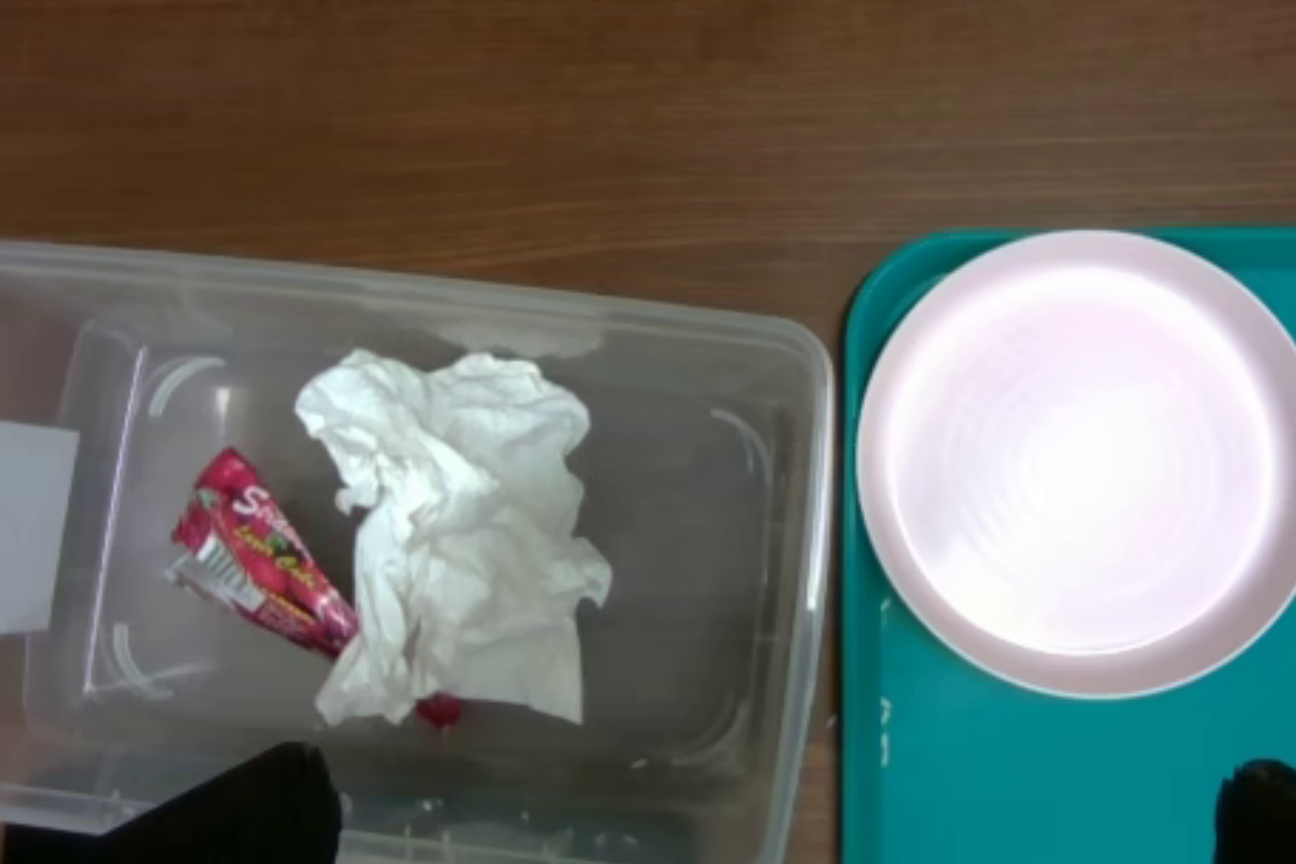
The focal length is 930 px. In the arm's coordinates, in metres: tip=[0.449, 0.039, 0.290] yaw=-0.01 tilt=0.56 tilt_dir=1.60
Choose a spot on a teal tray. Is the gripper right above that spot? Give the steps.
Teal tray: pixel (1027, 819)
Going straight down, the gripper lands at: (792, 640)
Gap right in the image ≈ 0.095 m
Gap up in the image ≈ -0.078 m
Image right, in the arm's axes = (cos(yaw), sin(yaw)) = (cos(-0.01), sin(-0.01)) = (1.000, -0.010)
Image up, in the arm's axes = (-sin(yaw), cos(yaw)) = (0.010, 1.000)
Move = gap right × image right + gap up × image up = 0.095 × (1.000, -0.010) + (-0.078) × (0.010, 1.000) = (0.094, -0.079) m
New position = tip + move = (0.449, 0.039) + (0.094, -0.079) = (0.543, -0.040) m
Length of the move = √(0.094² + (-0.079)²) = 0.123 m
Lined up (within 0.02 m)? 0.123 ≥ 0.02, so no
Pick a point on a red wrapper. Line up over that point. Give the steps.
Red wrapper: pixel (245, 567)
Going straight down, the gripper lands at: (792, 640)
Gap right in the image ≈ -0.211 m
Gap up in the image ≈ 0.019 m
Image right, in the arm's axes = (cos(yaw), sin(yaw)) = (cos(-0.01), sin(-0.01)) = (1.000, -0.010)
Image up, in the arm's axes = (-sin(yaw), cos(yaw)) = (0.010, 1.000)
Move = gap right × image right + gap up × image up = -0.211 × (1.000, -0.010) + 0.019 × (0.010, 1.000) = (-0.211, 0.021) m
New position = tip + move = (0.449, 0.039) + (-0.211, 0.021) = (0.238, 0.060) m
Length of the move = √((-0.211)² + 0.021²) = 0.212 m
Lined up to begin with (within 0.02 m)? 0.212 ≥ 0.02, so no
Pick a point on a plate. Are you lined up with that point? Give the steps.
Plate: pixel (1098, 461)
Going straight down, the gripper lands at: (792, 640)
Gap right in the image ≈ 0.125 m
Gap up in the image ≈ 0.068 m
Image right, in the arm's axes = (cos(yaw), sin(yaw)) = (cos(-0.01), sin(-0.01)) = (1.000, -0.010)
Image up, in the arm's axes = (-sin(yaw), cos(yaw)) = (0.010, 1.000)
Move = gap right × image right + gap up × image up = 0.125 × (1.000, -0.010) + 0.068 × (0.010, 1.000) = (0.126, 0.067) m
New position = tip + move = (0.449, 0.039) + (0.126, 0.067) = (0.575, 0.106) m
Length of the move = √(0.126² + 0.067²) = 0.143 m
Lined up (within 0.02 m)? 0.143 ≥ 0.02, so no
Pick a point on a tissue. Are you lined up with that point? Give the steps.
Tissue: pixel (447, 439)
Going straight down, the gripper lands at: (792, 640)
Gap right in the image ≈ -0.133 m
Gap up in the image ≈ 0.069 m
Image right, in the arm's axes = (cos(yaw), sin(yaw)) = (cos(-0.01), sin(-0.01)) = (1.000, -0.010)
Image up, in the arm's axes = (-sin(yaw), cos(yaw)) = (0.010, 1.000)
Move = gap right × image right + gap up × image up = -0.133 × (1.000, -0.010) + 0.069 × (0.010, 1.000) = (-0.132, 0.070) m
New position = tip + move = (0.449, 0.039) + (-0.132, 0.070) = (0.317, 0.109) m
Length of the move = √((-0.132)² + 0.070²) = 0.149 m
Lined up (within 0.02 m)? 0.149 ≥ 0.02, so no
